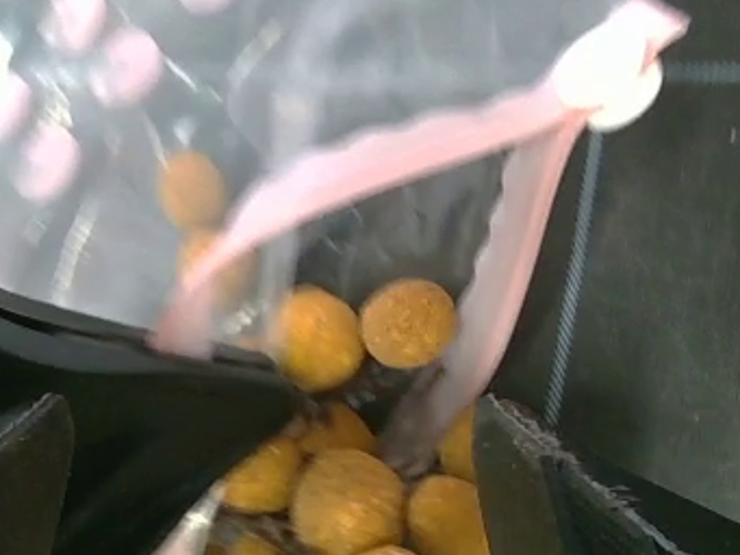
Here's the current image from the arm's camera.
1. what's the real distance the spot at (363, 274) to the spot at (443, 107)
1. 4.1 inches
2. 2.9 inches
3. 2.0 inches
3. 2.0 inches
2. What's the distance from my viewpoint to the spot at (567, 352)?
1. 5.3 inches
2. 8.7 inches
2. 8.7 inches
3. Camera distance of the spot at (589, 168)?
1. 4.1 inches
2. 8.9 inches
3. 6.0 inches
2. 8.9 inches
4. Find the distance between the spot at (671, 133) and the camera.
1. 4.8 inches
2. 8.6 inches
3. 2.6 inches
2. 8.6 inches
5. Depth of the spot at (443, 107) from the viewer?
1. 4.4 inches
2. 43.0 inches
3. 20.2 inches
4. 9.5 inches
4. 9.5 inches
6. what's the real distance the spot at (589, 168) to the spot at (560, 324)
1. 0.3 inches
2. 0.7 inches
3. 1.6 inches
3. 1.6 inches
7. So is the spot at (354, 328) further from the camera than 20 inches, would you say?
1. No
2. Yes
1. No
